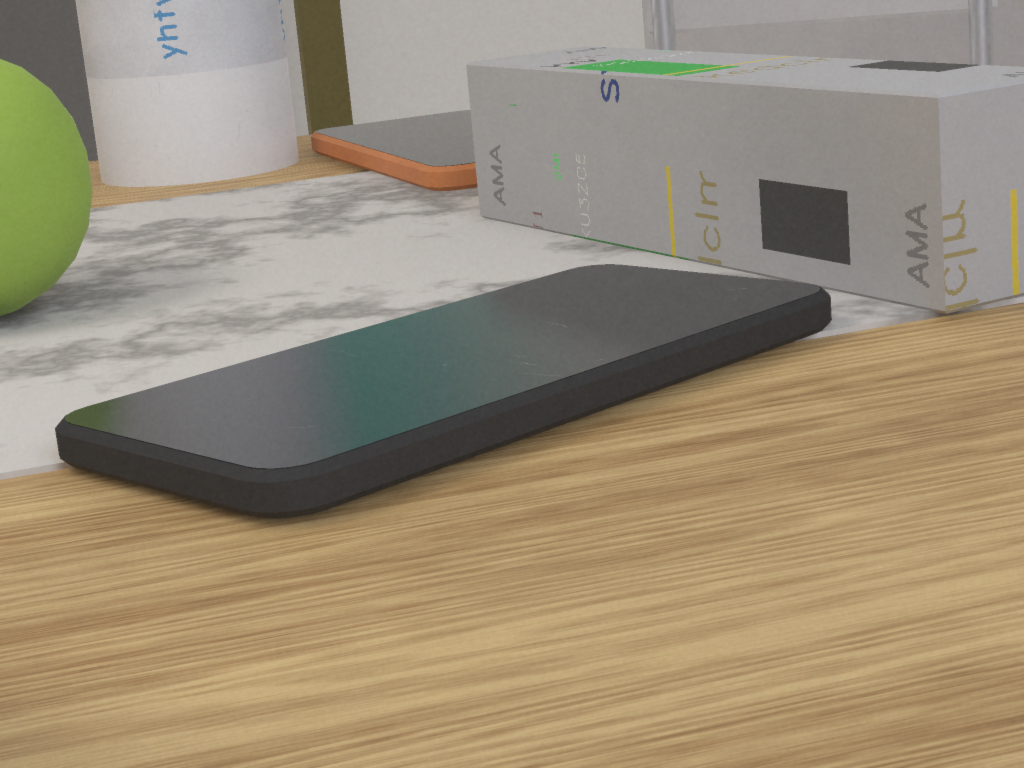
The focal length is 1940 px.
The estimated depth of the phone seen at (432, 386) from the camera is 34.9 cm.
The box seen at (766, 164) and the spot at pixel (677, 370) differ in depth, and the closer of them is the spot at pixel (677, 370).
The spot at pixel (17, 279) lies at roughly 46.7 cm from the camera.
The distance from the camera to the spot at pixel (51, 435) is 37.2 cm.
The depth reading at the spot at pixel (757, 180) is 44.9 cm.
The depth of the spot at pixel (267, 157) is 72.3 cm.
